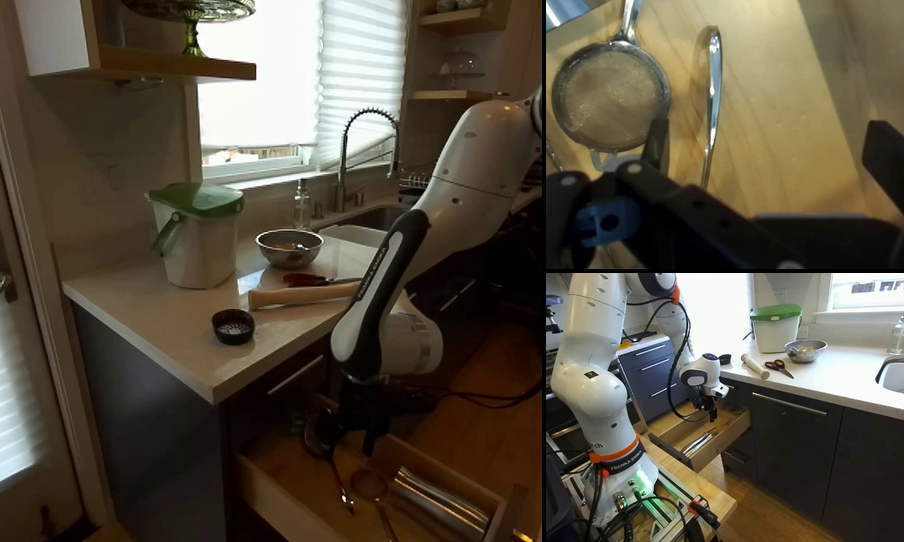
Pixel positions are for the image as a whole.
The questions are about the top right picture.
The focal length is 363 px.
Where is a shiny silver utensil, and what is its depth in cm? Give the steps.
Pixel: (714, 96)
Opposite edges: (709, 173), (714, 26)
Apparent span = √((714 - 709)² + (173 - 26)²) = 147 px
Physical span ≈ 11.0 cm
Distance = focal length · physical span / apparent span = 363 · 11.0 / 147 = 27.2 cm
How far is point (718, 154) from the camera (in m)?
0.274
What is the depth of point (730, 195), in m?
0.285
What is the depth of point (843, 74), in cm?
28.4
